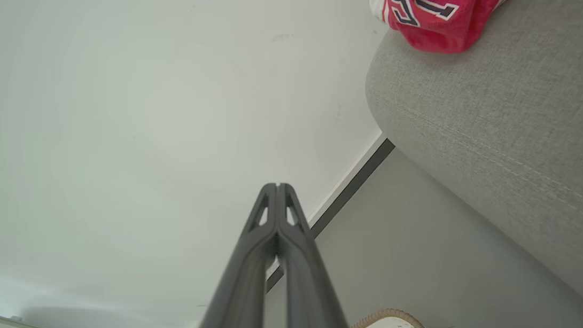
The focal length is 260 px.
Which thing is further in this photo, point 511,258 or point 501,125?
point 511,258

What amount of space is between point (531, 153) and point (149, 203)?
2.541ft

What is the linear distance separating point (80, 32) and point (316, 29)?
487mm

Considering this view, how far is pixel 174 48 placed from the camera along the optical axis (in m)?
0.532

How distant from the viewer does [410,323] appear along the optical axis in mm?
403

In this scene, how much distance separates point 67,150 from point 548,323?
964 mm

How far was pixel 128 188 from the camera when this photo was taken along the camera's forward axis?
68.0cm

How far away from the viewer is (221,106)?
0.606 m

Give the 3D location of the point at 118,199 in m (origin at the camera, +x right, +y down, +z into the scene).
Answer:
(-0.470, 0.097, 0.692)

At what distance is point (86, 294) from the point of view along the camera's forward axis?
2.805 ft

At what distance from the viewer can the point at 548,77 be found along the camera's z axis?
0.175 m

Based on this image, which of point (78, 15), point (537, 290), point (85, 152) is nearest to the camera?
point (537, 290)

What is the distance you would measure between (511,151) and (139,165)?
0.713 meters

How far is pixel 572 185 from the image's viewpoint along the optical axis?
16.1 centimetres

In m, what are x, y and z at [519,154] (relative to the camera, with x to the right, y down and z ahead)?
(0.168, -0.007, 0.195)

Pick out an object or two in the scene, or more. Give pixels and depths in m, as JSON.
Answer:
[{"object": "jersey", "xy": [436, 9], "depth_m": 0.188}, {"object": "seat", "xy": [501, 121], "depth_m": 0.207}]

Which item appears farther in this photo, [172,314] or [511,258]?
[172,314]

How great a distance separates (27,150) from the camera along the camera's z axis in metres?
0.592
